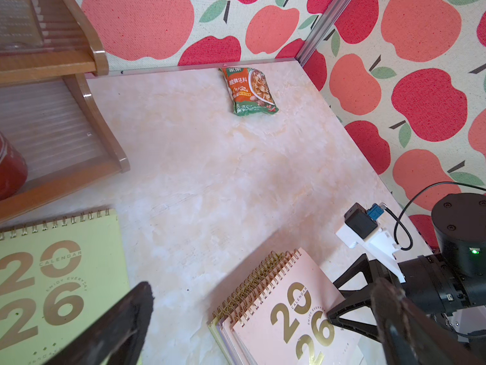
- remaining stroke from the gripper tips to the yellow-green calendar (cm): 9.8
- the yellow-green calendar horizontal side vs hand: left
